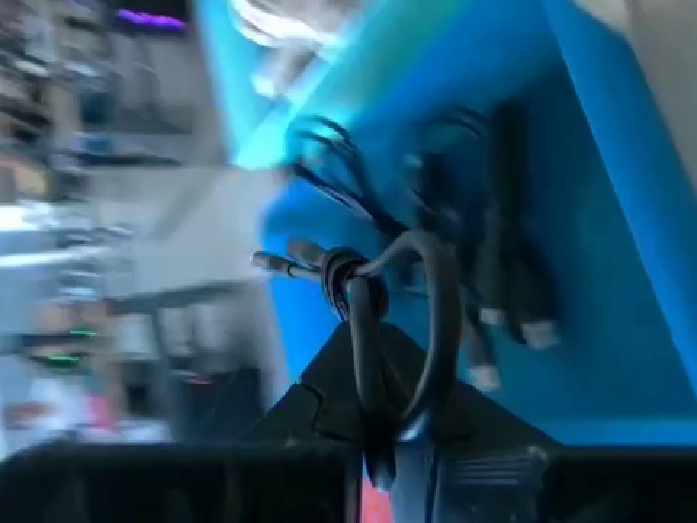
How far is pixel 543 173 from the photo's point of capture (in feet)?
0.763

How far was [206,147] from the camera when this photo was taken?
3.171 m

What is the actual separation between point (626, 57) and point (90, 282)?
431.9cm

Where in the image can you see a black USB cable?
(445, 323)

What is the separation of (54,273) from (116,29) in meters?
1.944

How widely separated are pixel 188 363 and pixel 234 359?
0.288m

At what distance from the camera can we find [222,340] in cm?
315.9

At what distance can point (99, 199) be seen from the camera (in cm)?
390.6

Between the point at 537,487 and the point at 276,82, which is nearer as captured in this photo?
the point at 537,487

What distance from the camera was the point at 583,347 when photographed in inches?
8.93

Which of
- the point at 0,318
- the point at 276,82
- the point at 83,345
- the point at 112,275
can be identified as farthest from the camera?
the point at 112,275

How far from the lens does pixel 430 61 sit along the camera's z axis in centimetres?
20.4

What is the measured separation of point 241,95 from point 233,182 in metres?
2.549

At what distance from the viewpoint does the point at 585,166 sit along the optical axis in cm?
21.6

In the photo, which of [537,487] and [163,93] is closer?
[537,487]

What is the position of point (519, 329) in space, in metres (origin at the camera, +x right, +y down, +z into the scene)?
(0.083, 0.033, 0.231)

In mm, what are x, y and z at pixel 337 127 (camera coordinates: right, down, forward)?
(-6, -70, 247)

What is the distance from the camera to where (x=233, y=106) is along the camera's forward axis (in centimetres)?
39.0
